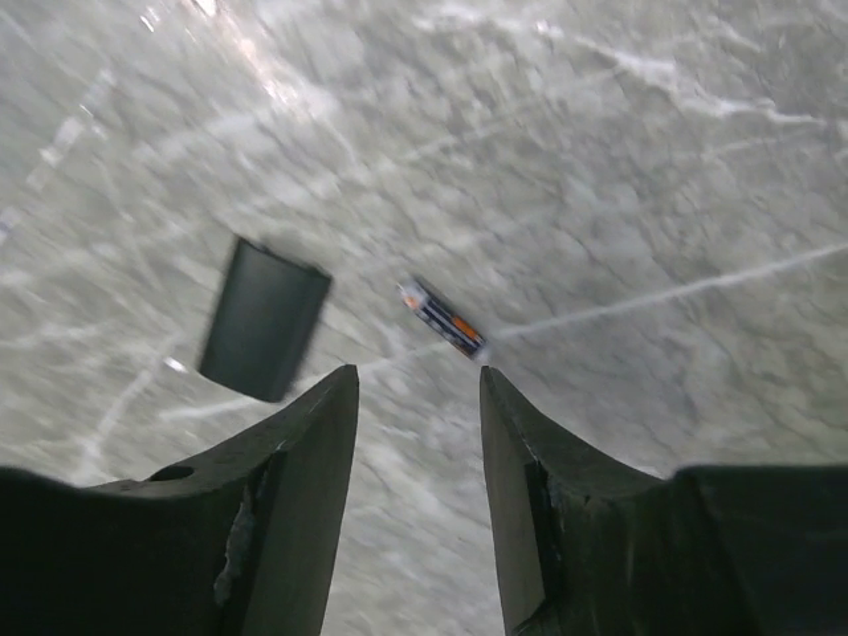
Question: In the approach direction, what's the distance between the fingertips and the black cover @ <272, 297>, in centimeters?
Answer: 5.1 centimeters

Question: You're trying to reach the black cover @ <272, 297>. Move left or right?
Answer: left

